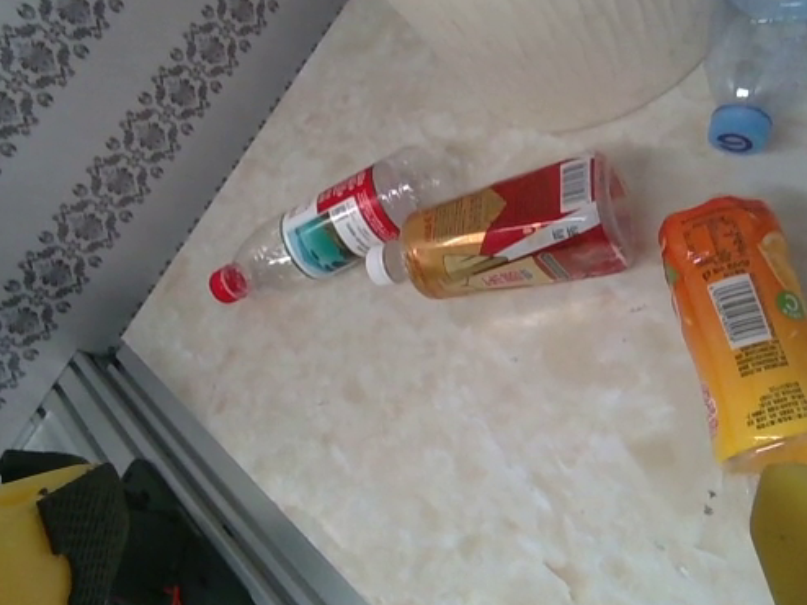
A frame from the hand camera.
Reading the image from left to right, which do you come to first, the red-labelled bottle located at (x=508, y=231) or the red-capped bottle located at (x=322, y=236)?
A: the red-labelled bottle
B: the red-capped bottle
B

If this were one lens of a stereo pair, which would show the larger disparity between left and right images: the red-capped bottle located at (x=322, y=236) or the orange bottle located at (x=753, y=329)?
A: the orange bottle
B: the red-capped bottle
A

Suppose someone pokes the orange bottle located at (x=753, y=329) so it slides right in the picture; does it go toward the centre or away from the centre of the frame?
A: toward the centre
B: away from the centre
B

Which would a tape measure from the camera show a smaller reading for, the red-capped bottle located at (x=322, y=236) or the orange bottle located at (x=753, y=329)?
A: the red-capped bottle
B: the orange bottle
B

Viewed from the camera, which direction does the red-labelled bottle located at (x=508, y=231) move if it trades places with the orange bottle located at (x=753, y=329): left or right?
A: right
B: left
A

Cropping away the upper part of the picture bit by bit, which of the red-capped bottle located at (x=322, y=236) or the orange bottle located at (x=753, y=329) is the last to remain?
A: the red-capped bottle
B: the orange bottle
B

